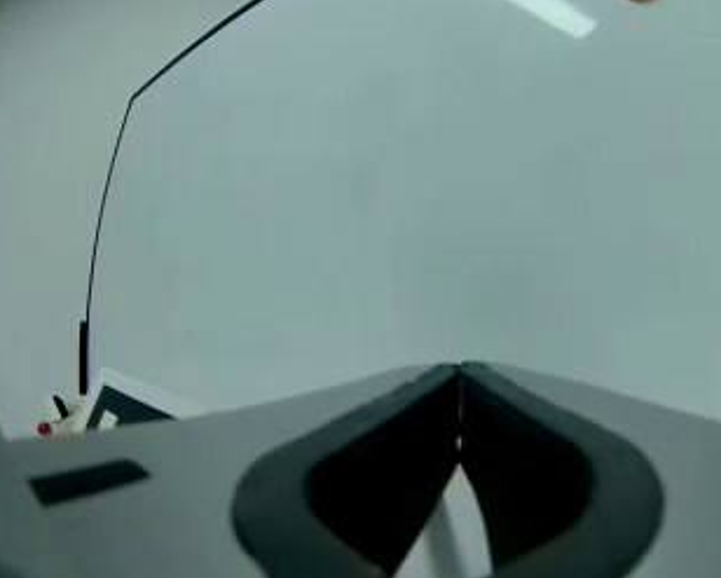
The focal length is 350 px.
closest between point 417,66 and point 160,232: Point 417,66.
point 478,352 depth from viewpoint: 230mm.
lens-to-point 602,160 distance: 175mm.
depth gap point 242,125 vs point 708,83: 304mm.
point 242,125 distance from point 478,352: 391mm.
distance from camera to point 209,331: 433mm.
